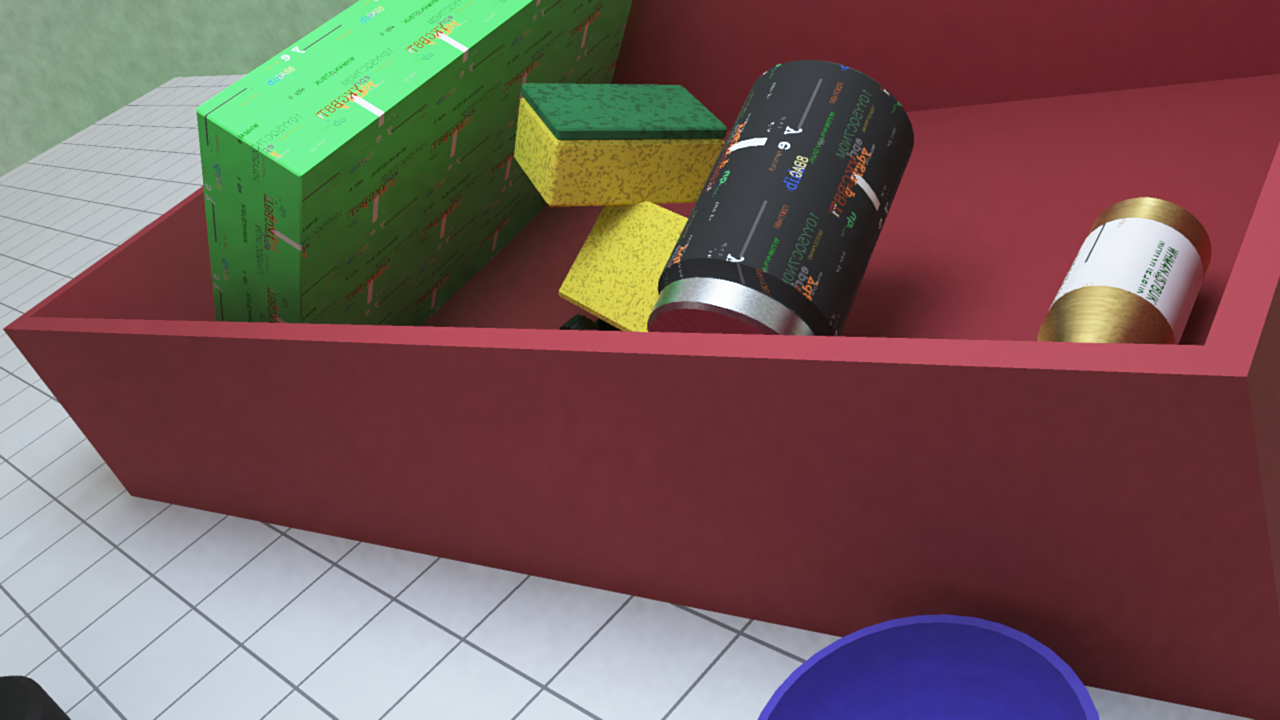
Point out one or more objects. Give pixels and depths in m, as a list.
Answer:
- sponge [616,143]: 0.549 m
- jar [789,207]: 0.453 m

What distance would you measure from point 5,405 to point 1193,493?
0.86m

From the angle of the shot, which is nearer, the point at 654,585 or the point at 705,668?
the point at 705,668

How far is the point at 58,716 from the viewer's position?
50.4 centimetres

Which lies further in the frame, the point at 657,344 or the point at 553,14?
the point at 553,14

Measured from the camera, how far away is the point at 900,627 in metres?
0.35

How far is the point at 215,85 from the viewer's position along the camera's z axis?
1.61m

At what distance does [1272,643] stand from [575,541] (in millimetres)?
242

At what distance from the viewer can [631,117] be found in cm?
55.9

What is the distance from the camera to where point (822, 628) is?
41.1cm

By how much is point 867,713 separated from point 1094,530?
0.297 ft

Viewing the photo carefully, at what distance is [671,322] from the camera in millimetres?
457

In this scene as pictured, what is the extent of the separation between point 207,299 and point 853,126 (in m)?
0.42

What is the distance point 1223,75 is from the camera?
0.62 m

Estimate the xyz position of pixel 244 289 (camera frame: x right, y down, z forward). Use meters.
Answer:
(-0.195, -0.035, 0.594)

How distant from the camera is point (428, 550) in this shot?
1.753ft

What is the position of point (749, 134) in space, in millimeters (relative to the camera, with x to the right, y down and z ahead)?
(44, -90, 481)
